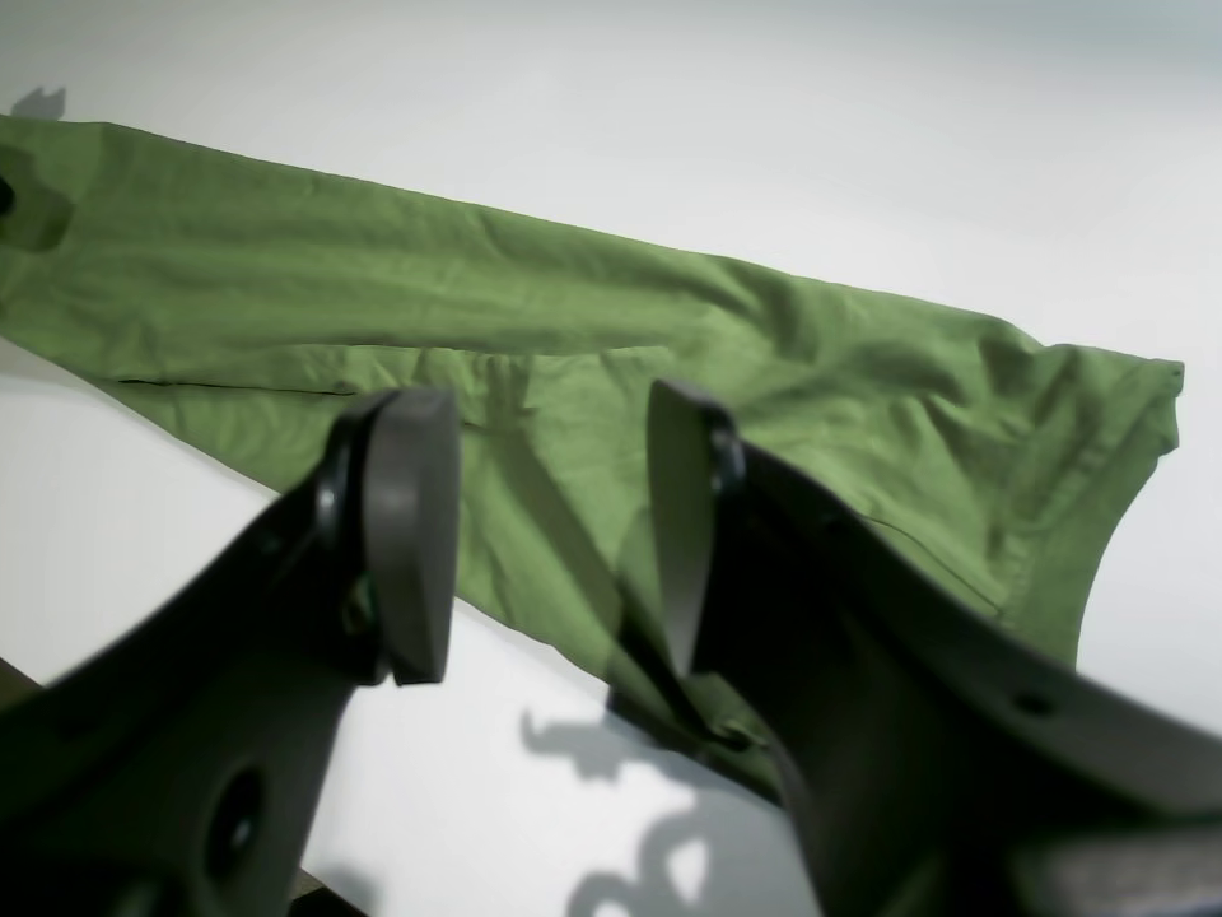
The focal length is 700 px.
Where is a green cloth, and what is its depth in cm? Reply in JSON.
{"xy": [243, 288], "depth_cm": 37.3}
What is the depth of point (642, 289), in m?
0.334
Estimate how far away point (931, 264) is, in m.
0.316
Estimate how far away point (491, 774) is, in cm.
27.6
